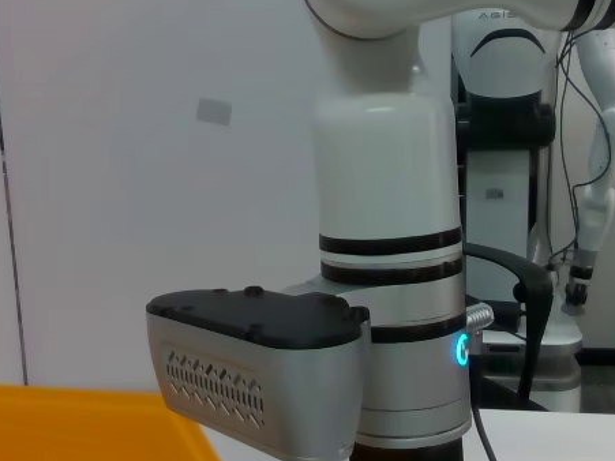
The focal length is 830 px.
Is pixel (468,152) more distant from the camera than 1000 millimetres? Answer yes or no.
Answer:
Yes.
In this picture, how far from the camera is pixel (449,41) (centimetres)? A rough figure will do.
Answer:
69 centimetres.
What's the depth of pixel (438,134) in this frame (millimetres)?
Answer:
347 millimetres.
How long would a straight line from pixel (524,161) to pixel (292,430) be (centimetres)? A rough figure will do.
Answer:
226 centimetres.
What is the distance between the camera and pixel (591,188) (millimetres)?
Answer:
2179 millimetres.
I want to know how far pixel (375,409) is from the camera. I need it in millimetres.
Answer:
349 millimetres.
